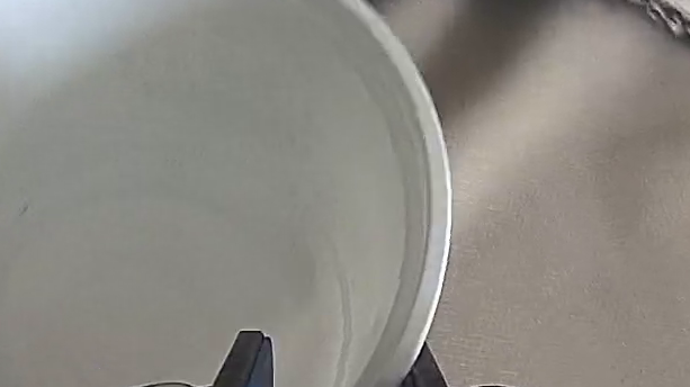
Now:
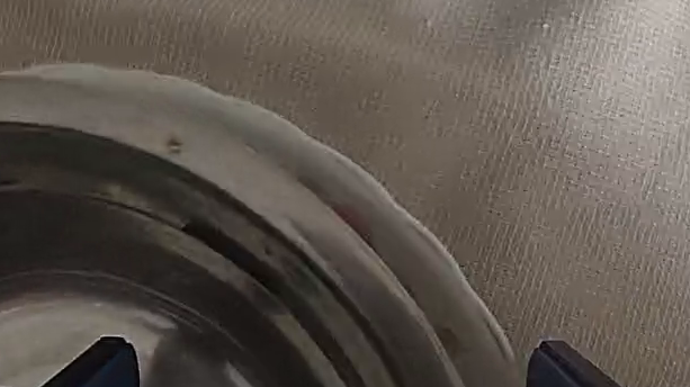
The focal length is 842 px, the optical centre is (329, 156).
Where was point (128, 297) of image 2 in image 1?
out of view
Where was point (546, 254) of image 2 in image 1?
out of view
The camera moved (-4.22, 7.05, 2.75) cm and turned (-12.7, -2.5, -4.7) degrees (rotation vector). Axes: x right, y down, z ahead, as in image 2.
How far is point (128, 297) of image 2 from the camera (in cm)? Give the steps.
In image 1: out of view, so can't triangulate
Estimated depth ≈ 13.6 cm
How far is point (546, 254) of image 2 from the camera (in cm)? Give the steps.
In image 1: out of view, so can't triangulate
Estimated depth ≈ 18.2 cm
